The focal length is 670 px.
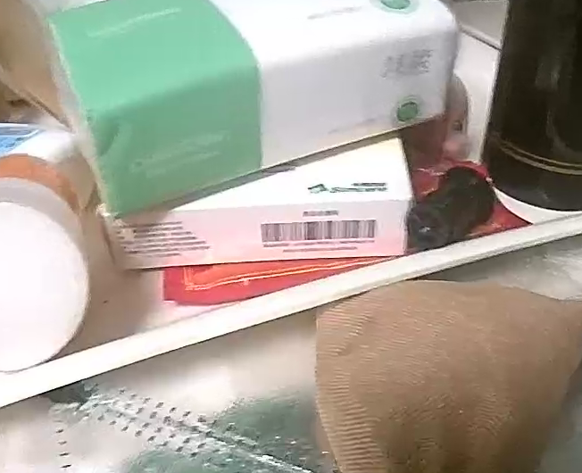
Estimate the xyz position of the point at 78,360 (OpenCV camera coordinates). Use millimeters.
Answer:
(-66, 35, 194)

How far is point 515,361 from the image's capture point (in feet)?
0.531

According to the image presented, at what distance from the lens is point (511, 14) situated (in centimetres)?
26.0

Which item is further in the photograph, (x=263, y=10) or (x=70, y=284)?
(x=263, y=10)

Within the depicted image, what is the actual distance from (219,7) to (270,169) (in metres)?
0.062

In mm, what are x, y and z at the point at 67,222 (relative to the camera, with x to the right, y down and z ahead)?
(-67, -6, 190)

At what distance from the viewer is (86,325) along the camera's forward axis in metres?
0.220

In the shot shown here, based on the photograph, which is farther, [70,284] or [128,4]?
[128,4]

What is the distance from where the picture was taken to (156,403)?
19.7 cm

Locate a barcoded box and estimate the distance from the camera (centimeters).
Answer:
(268,212), 22.9 centimeters

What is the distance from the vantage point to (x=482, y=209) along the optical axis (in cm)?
24.5

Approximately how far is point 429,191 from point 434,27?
70mm

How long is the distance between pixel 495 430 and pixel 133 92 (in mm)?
140

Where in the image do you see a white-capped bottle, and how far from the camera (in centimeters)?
(4, 275), 18.0 centimeters

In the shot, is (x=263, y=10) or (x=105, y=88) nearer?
(x=105, y=88)

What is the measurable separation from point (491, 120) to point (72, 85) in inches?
7.19

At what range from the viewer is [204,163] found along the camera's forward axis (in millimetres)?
218

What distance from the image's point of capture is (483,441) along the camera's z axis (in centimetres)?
14.3

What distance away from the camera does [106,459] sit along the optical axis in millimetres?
181

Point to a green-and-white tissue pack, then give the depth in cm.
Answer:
(250, 61), 20.4 cm
